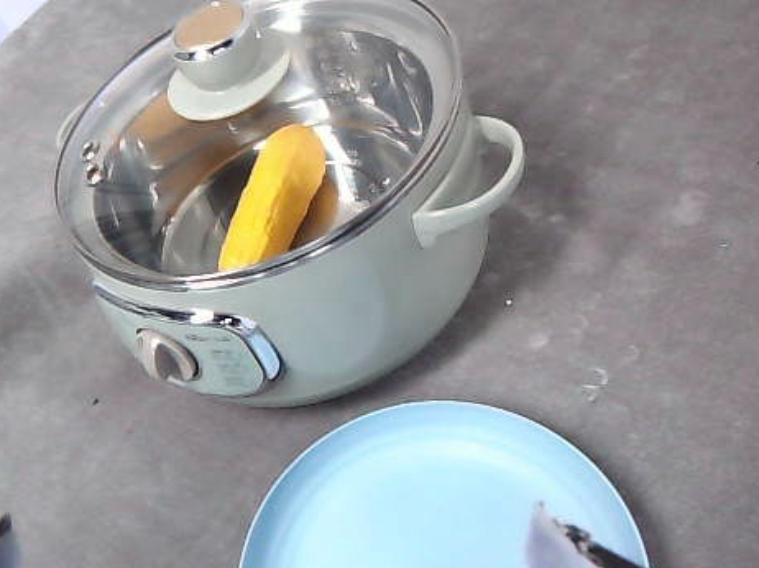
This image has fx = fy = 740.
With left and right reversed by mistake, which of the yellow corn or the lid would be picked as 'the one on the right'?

the lid

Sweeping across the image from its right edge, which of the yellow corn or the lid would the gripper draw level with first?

the yellow corn

